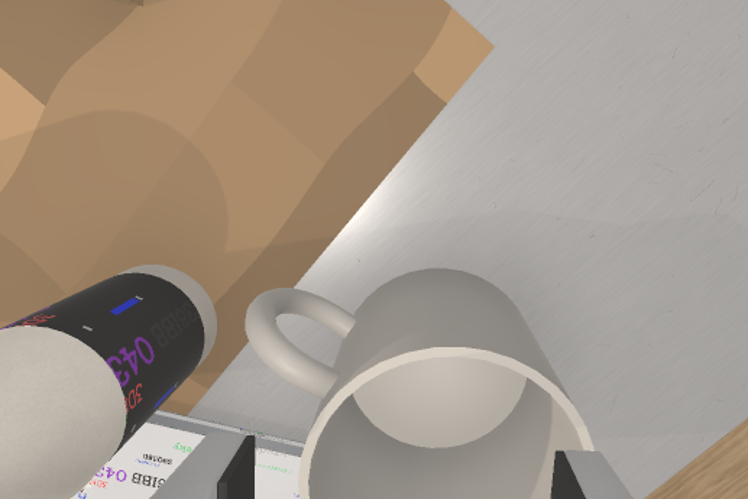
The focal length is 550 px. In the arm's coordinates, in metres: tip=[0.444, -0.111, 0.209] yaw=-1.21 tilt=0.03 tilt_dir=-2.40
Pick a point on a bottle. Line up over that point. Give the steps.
Bottle: at (80, 381)
Where the gripper would land: (410, 324)
Error right in the picture: about -0.092 m
Error up in the picture: about 0.010 m (measured in the arm's xy plane; from this camera angle, the point appears below the landing spot)
Picture right, in the arm's axes = (cos(yaw), sin(yaw)) = (cos(-1.21), sin(-1.21)) = (0.353, -0.936)
Picture up, in the arm's axes = (-sin(yaw), cos(yaw)) = (0.936, 0.353)
Move = error right * picture right + error up * picture up = -0.092 * (0.353, -0.936) + 0.010 * (0.936, 0.353) = (-0.023, 0.090) m
Goal = tip + move = (0.444, -0.111) + (-0.023, 0.090) = (0.421, -0.021) m
Distance to move = sqrt((-0.023)^2 + 0.090^2) = 0.093 m
Lined up before the move (within 0.02 m)? 0.093 >= 0.02, so no
